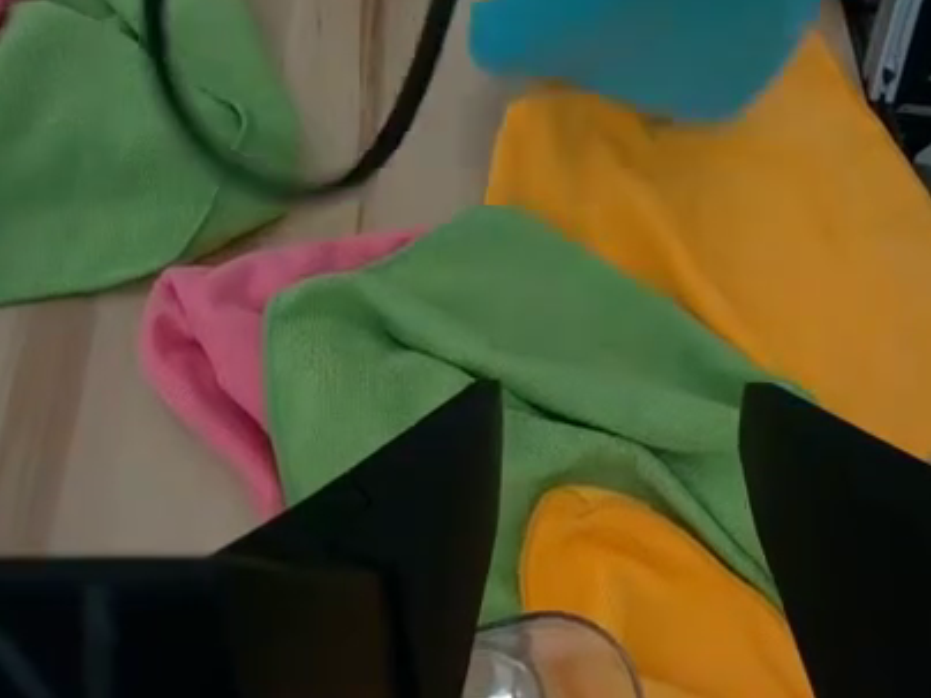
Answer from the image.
Q1. If I wanted my jaws lined up with the small pink towel @ x=206, y=300, how far would I slide sideways? Tell me briefly.
A1. Roughly 0.162 m left for the small pink towel @ x=206, y=300.

Q2. How far does the small pink towel @ x=206, y=300 lie from the point of view of this shot? Tell me briefly.
A2. Somewhere near 0.310 m.

Q3. in gripper frame, up/down to the orange towel @ x=616, y=567? Tell me briefly.
A3. About 0.170 m down.

Q4. Along the tool's pointing axis, how far past the tip is the orange towel @ x=616, y=567? Tell me briefly.
A4. About 0.172 m along the axis.

